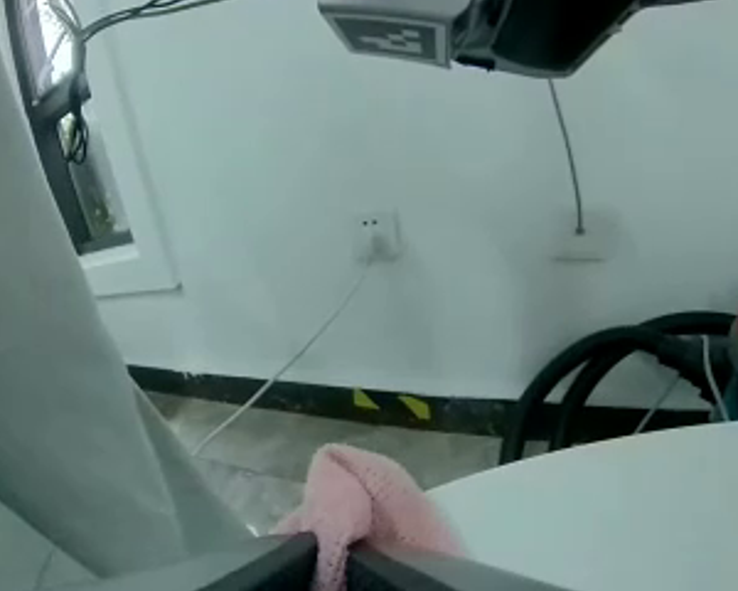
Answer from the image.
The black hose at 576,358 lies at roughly 22.7 in from the camera.
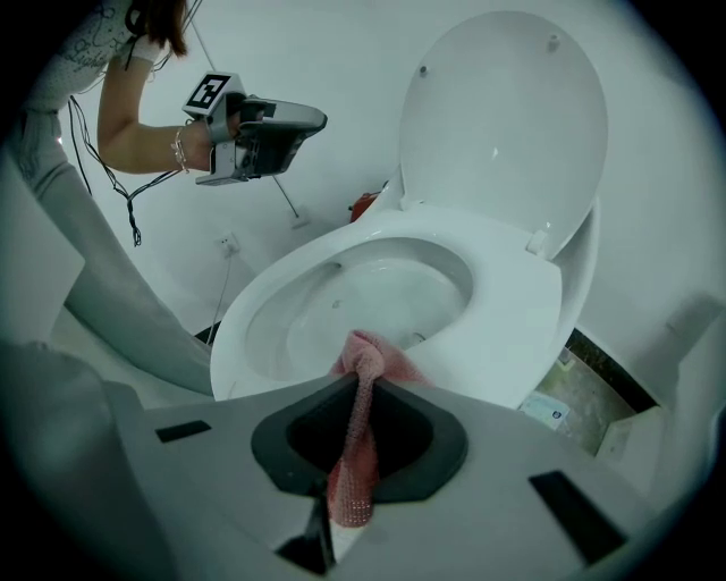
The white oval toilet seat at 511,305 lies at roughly 5.3 in from the camera.
